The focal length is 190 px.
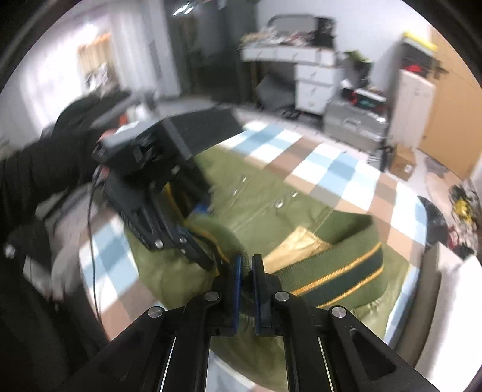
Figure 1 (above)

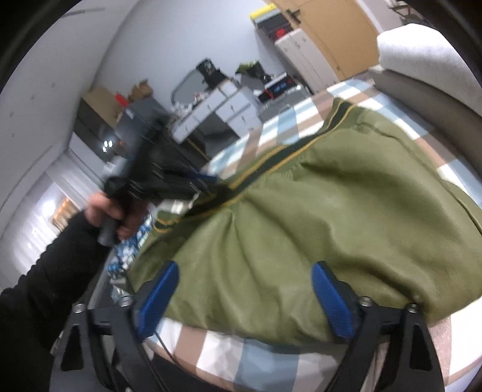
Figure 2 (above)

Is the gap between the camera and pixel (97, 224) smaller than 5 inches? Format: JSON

{"result": false}

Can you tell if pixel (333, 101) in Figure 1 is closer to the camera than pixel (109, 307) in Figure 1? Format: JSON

{"result": false}

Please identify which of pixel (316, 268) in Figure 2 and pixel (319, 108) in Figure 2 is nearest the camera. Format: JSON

{"result": "pixel (316, 268) in Figure 2"}

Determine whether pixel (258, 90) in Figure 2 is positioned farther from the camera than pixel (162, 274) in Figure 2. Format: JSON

{"result": true}

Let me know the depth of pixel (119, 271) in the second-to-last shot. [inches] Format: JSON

{"result_in": 10.2}

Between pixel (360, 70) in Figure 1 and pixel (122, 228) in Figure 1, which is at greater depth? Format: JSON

{"result": "pixel (360, 70) in Figure 1"}

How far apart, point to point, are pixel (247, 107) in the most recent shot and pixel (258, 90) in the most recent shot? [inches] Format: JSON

{"result_in": 13.4}

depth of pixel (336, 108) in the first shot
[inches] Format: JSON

{"result_in": 43.2}

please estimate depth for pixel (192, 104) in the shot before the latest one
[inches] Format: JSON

{"result_in": 89.9}

